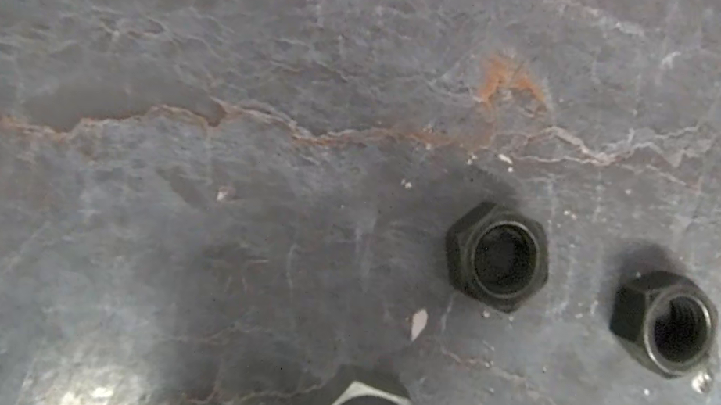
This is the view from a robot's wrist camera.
<question>Does moving the black hexagonal nut at pixel (x=494, y=241) to the image centre require decreasing its x-coordinate?
A. yes B. no</question>
<answer>A.</answer>
<question>To shove the black hexagonal nut at pixel (x=494, y=241) toward the middle of the image, which side of it do you press on, right or left?
A. right B. left</question>
<answer>A.</answer>
